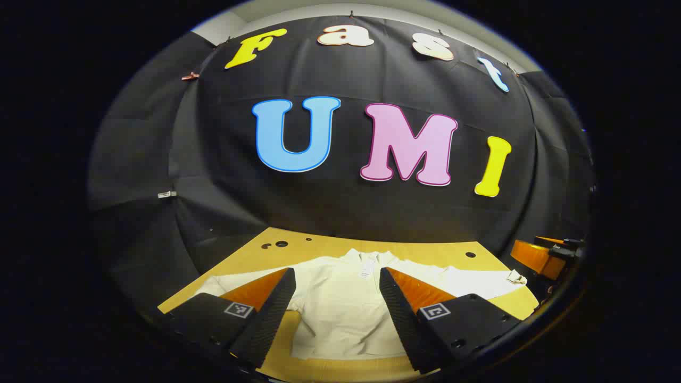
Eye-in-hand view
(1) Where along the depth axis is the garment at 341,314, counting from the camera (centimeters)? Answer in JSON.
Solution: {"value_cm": 31.0}
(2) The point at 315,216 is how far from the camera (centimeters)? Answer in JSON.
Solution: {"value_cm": 70.0}
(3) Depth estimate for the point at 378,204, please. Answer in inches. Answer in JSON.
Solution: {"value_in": 24.7}
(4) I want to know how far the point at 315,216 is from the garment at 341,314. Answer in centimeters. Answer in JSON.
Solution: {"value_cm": 46.0}
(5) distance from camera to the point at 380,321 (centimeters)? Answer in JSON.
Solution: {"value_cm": 27.7}
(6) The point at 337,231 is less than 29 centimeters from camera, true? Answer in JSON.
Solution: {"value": false}
